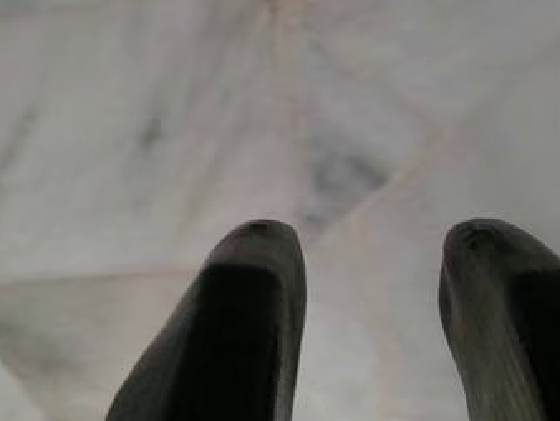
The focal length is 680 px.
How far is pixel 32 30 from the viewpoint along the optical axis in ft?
2.819

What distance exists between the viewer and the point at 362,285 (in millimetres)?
698

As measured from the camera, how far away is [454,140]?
678mm

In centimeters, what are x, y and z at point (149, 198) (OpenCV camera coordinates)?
(-15.0, -1.5, 79.2)

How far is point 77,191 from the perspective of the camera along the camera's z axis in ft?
2.713

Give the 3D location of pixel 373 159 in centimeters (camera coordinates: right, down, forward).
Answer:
(9.9, -5.4, 70.1)

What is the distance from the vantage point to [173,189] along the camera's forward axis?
78.0 cm

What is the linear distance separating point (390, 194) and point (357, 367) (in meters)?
0.183

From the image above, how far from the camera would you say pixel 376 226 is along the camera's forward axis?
2.285ft

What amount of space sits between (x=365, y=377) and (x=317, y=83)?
1.039ft

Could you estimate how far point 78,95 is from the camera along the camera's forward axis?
2.736ft

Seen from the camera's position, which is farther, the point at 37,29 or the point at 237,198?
the point at 37,29

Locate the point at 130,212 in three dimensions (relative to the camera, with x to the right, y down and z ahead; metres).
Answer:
(-0.175, 0.002, 0.800)

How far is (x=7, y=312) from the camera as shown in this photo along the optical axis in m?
0.848

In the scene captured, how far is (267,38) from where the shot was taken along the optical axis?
2.479 ft

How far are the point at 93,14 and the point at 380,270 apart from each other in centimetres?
47.5

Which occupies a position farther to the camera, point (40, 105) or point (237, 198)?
point (40, 105)

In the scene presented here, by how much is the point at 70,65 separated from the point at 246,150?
264 millimetres

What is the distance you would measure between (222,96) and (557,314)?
2.363ft

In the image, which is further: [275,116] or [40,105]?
[40,105]

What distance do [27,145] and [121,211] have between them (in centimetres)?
15.9
